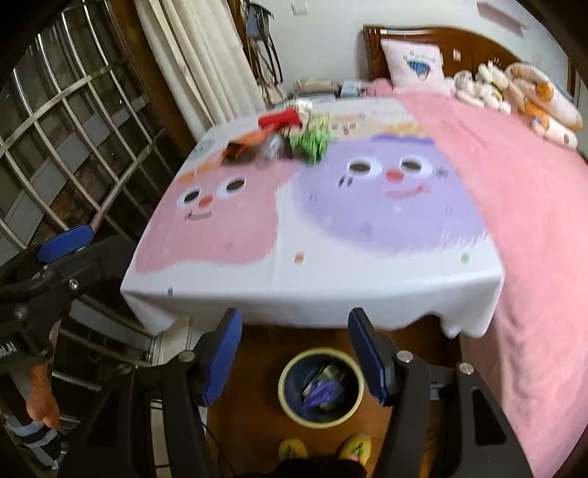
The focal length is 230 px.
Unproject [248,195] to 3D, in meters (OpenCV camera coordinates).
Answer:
(-0.084, -0.107, 0.399)

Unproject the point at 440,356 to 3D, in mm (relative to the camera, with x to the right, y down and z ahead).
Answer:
(576, 410, 685)

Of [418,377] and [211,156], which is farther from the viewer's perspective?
[211,156]

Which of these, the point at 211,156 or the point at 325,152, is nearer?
the point at 325,152

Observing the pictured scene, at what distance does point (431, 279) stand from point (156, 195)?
0.853 meters

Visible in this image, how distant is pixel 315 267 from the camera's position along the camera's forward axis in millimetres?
286

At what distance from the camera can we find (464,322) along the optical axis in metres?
0.299

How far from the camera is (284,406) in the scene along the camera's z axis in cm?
52.6

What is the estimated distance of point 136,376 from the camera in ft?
0.198

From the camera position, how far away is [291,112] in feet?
1.477

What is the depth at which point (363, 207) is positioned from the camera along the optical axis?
322 millimetres

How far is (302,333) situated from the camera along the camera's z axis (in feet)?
2.888

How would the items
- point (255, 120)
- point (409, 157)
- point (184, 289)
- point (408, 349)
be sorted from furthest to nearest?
point (408, 349), point (255, 120), point (409, 157), point (184, 289)

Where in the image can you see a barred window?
[72,140]

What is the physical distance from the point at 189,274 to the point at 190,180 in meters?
0.283

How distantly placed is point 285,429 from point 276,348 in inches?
13.71

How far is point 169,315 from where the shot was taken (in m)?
0.432

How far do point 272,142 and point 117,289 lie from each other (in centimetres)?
58.8
